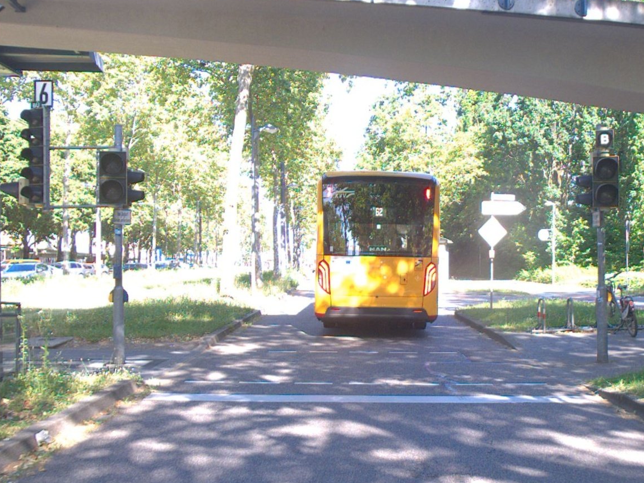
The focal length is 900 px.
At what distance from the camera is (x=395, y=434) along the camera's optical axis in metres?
8.19

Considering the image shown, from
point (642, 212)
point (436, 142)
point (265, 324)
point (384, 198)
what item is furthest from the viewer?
point (436, 142)

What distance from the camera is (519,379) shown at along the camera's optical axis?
39.8 feet

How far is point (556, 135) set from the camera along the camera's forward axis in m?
53.6

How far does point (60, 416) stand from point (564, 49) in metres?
10.6

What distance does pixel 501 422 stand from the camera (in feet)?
28.7

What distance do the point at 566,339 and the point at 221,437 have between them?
10.3 meters

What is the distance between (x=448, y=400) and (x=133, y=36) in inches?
322

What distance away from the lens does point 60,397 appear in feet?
30.8

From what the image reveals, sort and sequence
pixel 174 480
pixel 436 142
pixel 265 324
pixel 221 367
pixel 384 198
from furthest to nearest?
1. pixel 436 142
2. pixel 265 324
3. pixel 384 198
4. pixel 221 367
5. pixel 174 480

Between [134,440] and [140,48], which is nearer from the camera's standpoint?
[134,440]

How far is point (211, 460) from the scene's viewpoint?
23.3ft

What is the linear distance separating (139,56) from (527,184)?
144 feet

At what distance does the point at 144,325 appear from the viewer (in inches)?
782

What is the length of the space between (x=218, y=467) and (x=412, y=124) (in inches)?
2085

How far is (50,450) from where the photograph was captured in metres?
7.37

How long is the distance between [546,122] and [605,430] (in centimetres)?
4771

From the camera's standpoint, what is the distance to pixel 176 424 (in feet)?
28.3

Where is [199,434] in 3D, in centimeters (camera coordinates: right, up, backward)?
(-110, -166, -825)

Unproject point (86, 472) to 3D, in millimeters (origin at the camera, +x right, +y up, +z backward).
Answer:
(-1714, -1609, -6724)

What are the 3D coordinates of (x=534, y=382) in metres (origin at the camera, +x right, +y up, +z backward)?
(2.80, -1.78, -11.77)

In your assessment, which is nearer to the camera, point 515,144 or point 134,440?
point 134,440

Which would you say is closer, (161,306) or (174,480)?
(174,480)
